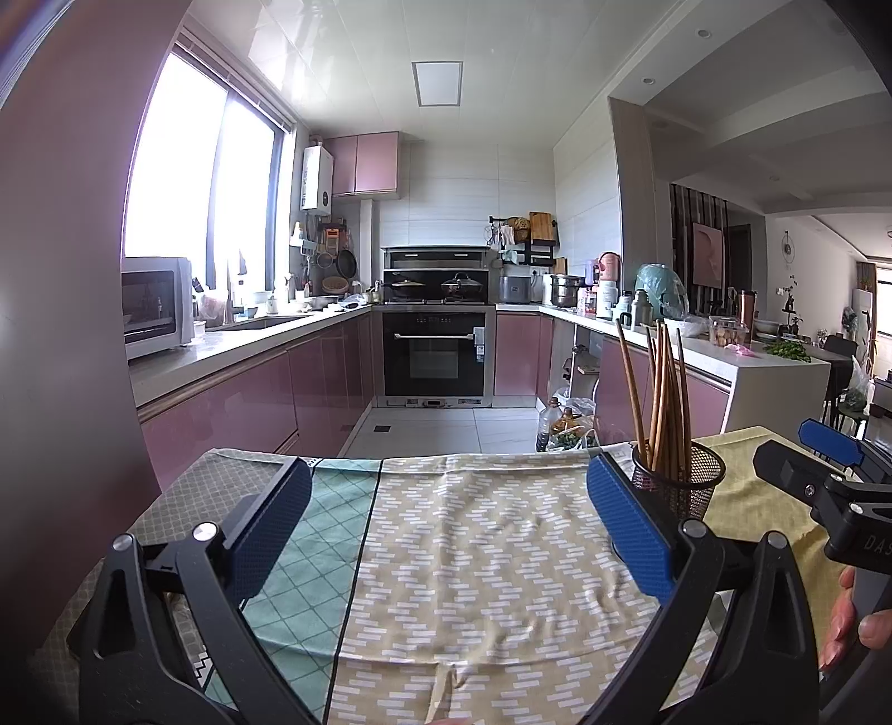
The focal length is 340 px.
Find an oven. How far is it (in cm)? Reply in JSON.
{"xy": [435, 357], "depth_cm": 255.9}
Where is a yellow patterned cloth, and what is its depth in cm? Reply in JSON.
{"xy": [474, 558], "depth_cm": 26.4}
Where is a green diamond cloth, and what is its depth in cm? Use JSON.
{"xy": [313, 536], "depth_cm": 27.8}
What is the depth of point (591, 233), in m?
2.141
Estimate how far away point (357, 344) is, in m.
2.221
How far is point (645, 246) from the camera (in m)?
1.720
